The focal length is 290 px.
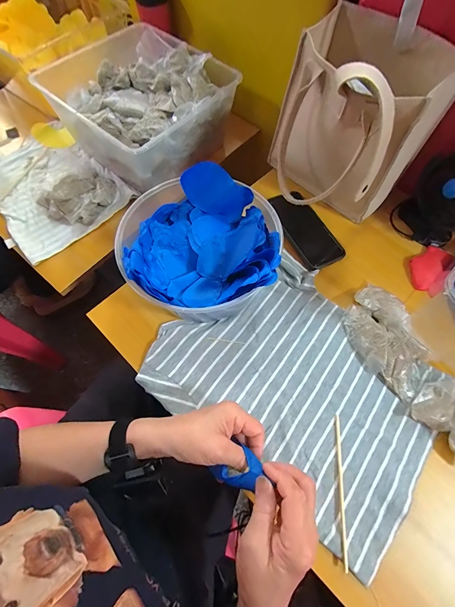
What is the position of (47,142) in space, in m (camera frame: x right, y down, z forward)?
(-0.446, -0.398, 0.707)

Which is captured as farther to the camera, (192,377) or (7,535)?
(192,377)

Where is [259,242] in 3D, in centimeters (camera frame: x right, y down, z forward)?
(4.5, -8.7, 40.9)

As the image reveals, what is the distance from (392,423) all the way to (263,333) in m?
0.22

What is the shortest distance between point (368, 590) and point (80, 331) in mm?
993

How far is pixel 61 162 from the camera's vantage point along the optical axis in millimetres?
652

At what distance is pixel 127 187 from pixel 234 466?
562mm

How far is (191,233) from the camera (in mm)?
449

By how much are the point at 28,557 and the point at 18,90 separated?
1.04 meters

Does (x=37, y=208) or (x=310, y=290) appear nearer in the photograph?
(x=310, y=290)

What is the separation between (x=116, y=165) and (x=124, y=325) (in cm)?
40.6

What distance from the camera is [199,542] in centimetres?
37.6

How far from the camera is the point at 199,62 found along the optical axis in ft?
1.92

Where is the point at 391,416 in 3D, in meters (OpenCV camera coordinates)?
(0.229, 0.158, 0.400)

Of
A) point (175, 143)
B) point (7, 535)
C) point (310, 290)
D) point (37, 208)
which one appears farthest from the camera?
point (37, 208)

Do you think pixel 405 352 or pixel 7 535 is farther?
pixel 405 352

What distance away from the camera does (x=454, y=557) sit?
34.6cm

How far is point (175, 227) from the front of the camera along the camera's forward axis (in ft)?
1.52

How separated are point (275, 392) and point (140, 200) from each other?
34.5 centimetres

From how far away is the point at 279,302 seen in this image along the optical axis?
1.529 feet

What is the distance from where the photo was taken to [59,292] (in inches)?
20.63

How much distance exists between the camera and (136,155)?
1.569 feet

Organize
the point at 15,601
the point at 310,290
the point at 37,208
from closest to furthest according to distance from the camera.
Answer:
the point at 15,601, the point at 310,290, the point at 37,208
